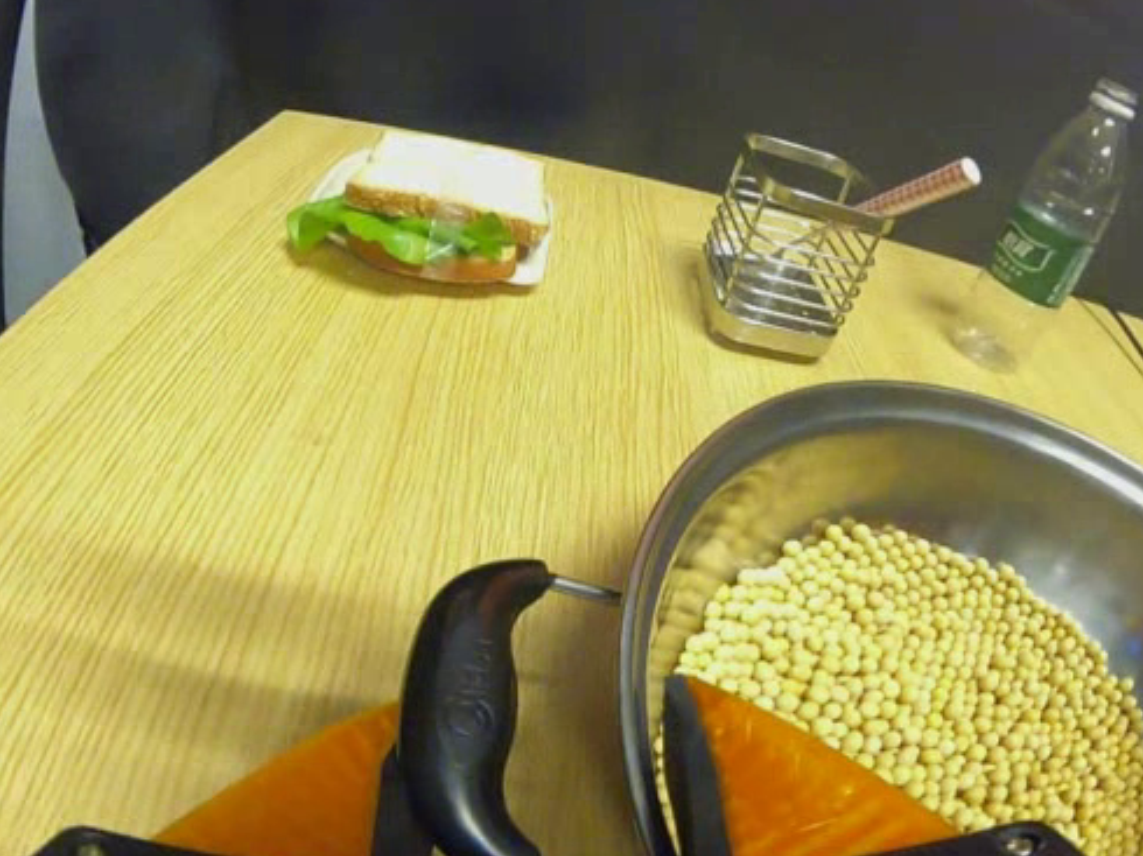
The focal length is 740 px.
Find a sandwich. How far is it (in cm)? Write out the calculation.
Location: (439, 208)
Endpoints: (344, 190), (546, 229)
Size in the image = √((546 − 344)² + (229 − 190)²) = 206 px
Real size ≈ 10.3 cm
Distance from the camera = focal length × real size / size in the image = 740 × 10.3 / 206 = 37.0 cm
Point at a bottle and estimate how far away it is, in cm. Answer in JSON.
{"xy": [1081, 166], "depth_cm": 36.6}
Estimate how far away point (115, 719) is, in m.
0.149
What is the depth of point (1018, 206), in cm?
41.3
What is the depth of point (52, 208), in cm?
60.6
